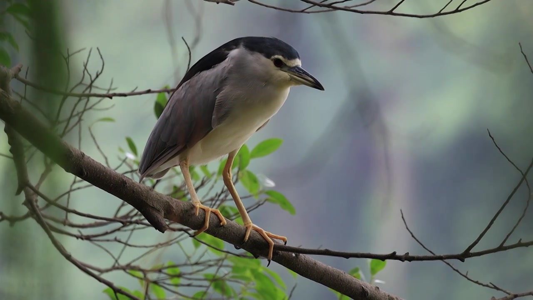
How far does the bird lie from the point of view of this shot in feet? Answer: 4.6
